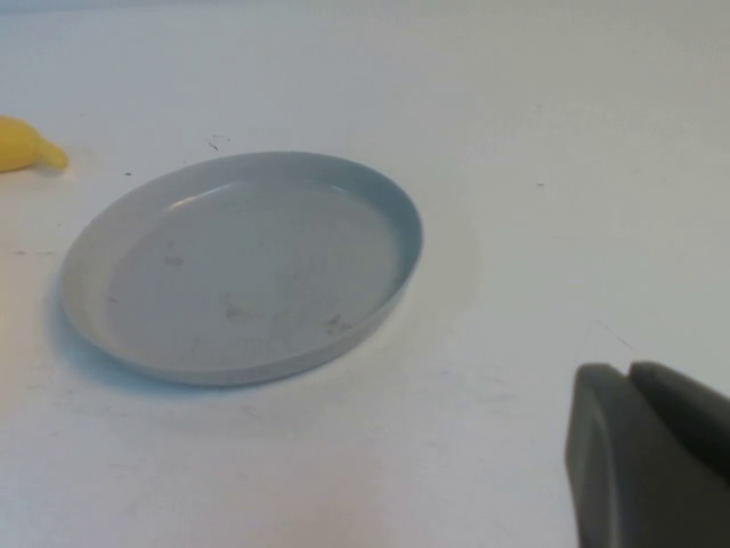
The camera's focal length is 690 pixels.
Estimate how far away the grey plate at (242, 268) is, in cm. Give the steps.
Physical size ~ 19.2 cm
Opposite edges: (65, 309), (421, 230)
Size in pixels = sqrt((421 - 65)**2 + (309 - 230)**2) = 365 px
Depth = focal length * physical size / size in pixels = 690 * 19.2 / 365 = 36.3 cm
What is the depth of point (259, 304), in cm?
36.6
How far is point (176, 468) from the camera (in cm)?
29.6
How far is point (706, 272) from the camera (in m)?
0.36
